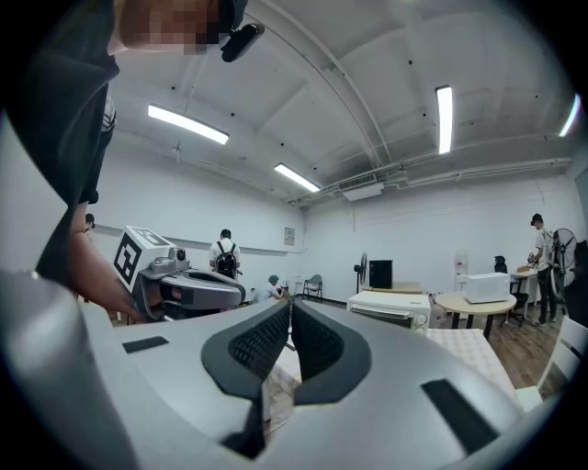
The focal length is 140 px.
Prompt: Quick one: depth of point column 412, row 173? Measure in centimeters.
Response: 239.7

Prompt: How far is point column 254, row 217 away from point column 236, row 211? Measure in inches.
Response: 20.5

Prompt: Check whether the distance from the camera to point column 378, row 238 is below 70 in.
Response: no

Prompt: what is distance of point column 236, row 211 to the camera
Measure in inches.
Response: 126.7

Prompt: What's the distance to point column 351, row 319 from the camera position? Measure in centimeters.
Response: 6.9

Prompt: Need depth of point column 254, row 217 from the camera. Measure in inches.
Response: 140.6

